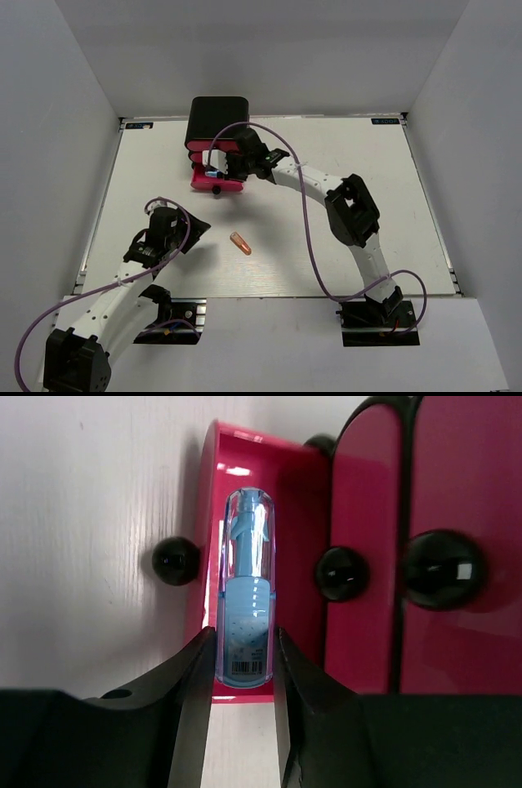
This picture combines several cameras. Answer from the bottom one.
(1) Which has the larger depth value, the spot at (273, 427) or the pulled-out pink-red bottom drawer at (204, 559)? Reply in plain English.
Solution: The spot at (273, 427) is further away.
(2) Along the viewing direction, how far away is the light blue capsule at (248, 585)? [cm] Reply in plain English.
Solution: Looks like 14.2 cm.
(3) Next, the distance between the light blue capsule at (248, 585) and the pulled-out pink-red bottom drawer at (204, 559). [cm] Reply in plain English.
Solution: 5.7 cm
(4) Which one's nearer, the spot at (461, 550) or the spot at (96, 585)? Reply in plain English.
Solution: The spot at (461, 550) is nearer the lens.
